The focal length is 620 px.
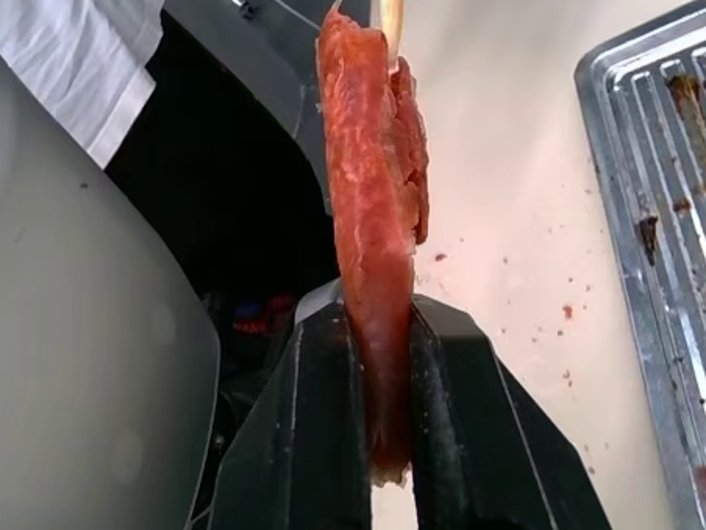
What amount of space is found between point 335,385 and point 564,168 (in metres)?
0.24

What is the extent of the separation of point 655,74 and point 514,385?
246mm

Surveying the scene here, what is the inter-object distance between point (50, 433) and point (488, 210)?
0.21 metres

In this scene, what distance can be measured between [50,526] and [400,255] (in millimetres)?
222

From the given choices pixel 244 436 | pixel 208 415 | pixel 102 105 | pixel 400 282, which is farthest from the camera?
pixel 102 105

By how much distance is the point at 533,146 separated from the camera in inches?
11.81

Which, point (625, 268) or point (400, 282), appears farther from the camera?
point (625, 268)

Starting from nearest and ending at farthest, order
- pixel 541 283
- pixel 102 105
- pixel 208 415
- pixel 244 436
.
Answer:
pixel 244 436, pixel 541 283, pixel 208 415, pixel 102 105

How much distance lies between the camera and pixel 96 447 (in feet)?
0.84

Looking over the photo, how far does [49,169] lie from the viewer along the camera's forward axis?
24.9 cm

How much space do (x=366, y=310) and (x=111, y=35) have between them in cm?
54.8

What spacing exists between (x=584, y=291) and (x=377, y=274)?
19.1 cm

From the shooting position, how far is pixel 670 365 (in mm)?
217

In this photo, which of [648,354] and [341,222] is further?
[648,354]

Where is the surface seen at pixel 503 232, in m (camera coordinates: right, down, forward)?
(0.071, -0.015, 0.290)

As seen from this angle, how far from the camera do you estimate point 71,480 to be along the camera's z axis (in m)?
0.24

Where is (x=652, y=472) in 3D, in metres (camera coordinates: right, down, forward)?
(0.103, 0.072, 0.211)

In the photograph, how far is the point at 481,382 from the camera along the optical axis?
69 mm

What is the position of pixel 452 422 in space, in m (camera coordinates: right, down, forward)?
(0.011, 0.017, 0.065)

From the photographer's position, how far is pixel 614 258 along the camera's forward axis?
25.1cm

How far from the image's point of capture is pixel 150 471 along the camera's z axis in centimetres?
29.0

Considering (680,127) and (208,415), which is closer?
(680,127)

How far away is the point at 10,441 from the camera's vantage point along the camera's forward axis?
219 millimetres
